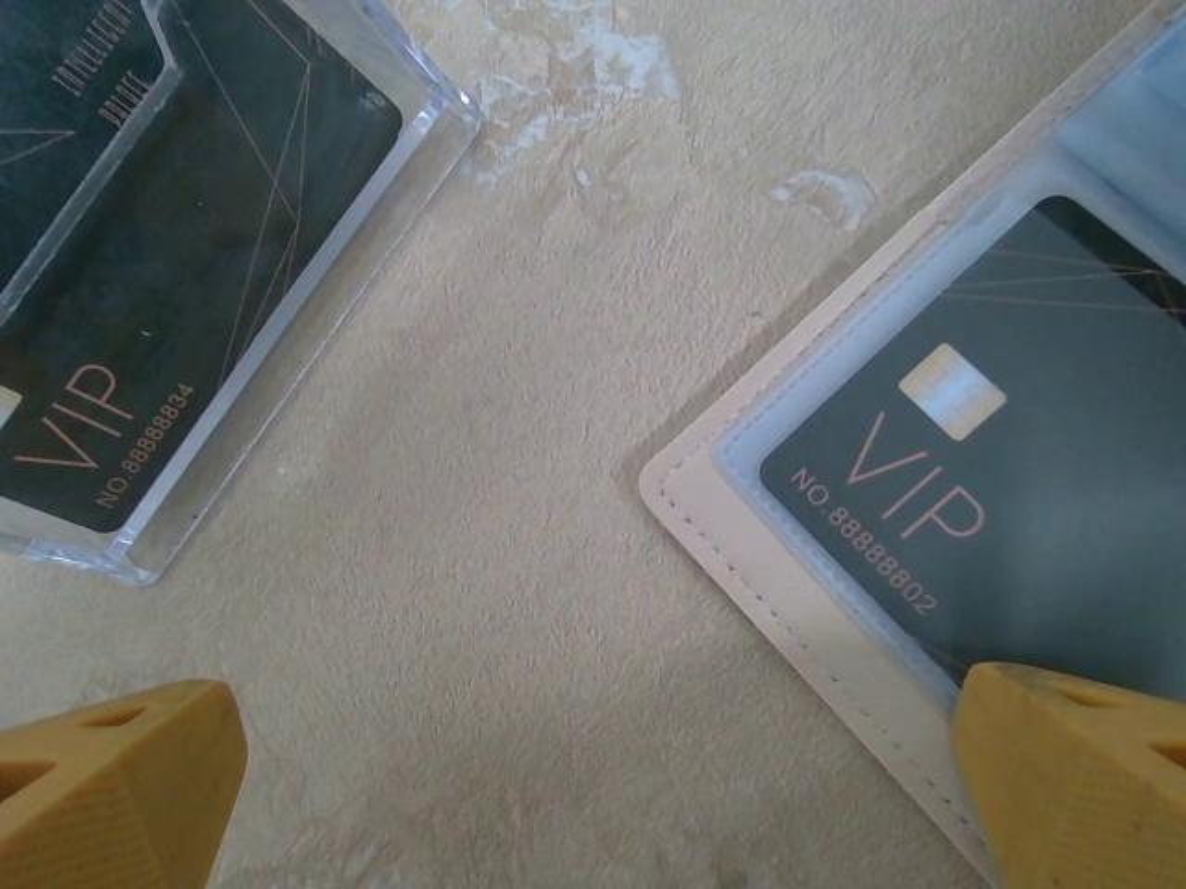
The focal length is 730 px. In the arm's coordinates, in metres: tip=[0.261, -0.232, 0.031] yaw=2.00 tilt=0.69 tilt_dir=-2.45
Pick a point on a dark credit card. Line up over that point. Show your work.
Dark credit card: at (990, 476)
Going straight down, the gripper lands at: (613, 687)
Error right in the picture ≈ 0.054 m
Error up in the picture ≈ 0.030 m
Picture right, in the arm's axes = (cos(yaw), sin(yaw)) = (cos(2.00), sin(2.00)) = (-0.416, 0.909)
Picture up, in the arm's axes = (-sin(yaw), cos(yaw)) = (-0.909, -0.416)
Move = error right * picture right + error up * picture up = 0.054 * (-0.416, 0.909) + 0.030 * (-0.909, -0.416) = (-0.050, 0.037) m
Target = tip + move = (0.261, -0.232) + (-0.050, 0.037) = (0.211, -0.195) m
Length of the move = sqrt((-0.050)^2 + 0.037^2) = 0.062 m
Lined up already (within 0.02 m)? 0.062 >= 0.02, so no
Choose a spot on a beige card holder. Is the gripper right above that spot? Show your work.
Beige card holder: at (862, 680)
Going straight down, the gripper lands at: (613, 687)
Error right in the picture ≈ 0.036 m
Error up in the picture ≈ 0.002 m
Picture right, in the arm's axes = (cos(yaw), sin(yaw)) = (cos(2.00), sin(2.00)) = (-0.416, 0.909)
Picture up, in the arm's axes = (-sin(yaw), cos(yaw)) = (-0.909, -0.416)
Move = error right * picture right + error up * picture up = 0.036 * (-0.416, 0.909) + 0.002 * (-0.909, -0.416) = (-0.017, 0.032) m
Target = tip + move = (0.261, -0.232) + (-0.017, 0.032) = (0.244, -0.200) m
Length of the move = sqrt((-0.017)^2 + 0.032^2) = 0.036 m
Lined up (within 0.02 m)? 0.036 >= 0.02, so no
